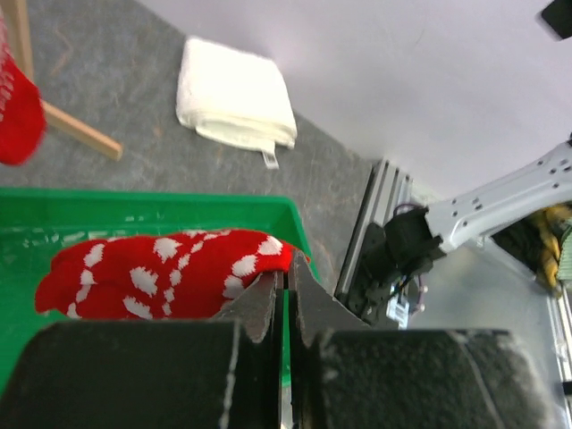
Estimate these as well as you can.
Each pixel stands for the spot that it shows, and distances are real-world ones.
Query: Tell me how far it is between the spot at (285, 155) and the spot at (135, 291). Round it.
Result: 54 cm
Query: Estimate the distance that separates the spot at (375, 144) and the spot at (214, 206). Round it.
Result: 47 cm
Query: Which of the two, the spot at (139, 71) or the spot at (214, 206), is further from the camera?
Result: The spot at (139, 71)
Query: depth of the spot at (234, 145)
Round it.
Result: 61 cm
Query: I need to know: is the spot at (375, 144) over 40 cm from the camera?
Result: Yep
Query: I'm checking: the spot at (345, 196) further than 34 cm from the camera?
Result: Yep
